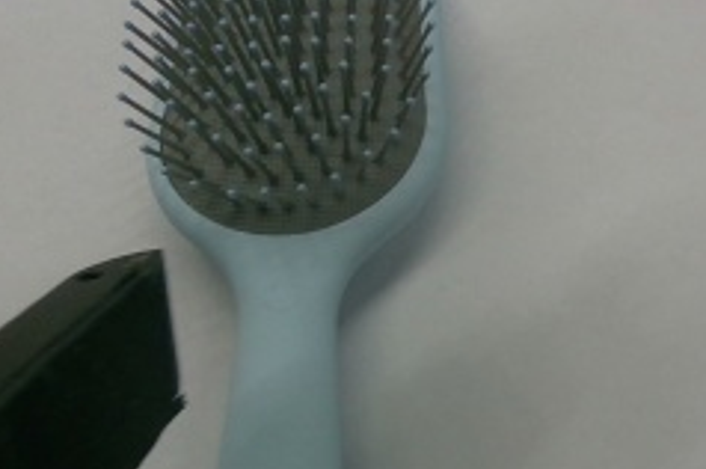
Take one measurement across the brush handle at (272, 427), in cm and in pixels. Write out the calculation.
Real size ~ 2.2 cm
Edge pixels: (226, 427), (339, 427)
Size in pixels = 339 - 226 = 113 px
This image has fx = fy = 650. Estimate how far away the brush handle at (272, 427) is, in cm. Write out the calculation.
Distance from the camera = focal length * real size / size in pixels = 650 * 2.2 / 113 = 12.7 cm
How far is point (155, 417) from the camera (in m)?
0.085
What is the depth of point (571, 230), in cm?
15.6
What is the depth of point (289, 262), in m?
0.138
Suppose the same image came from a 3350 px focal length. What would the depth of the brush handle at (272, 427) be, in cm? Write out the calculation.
Distance from the camera = focal length * real size / size in pixels = 3350 * 2.2 / 113 = 65.2 cm
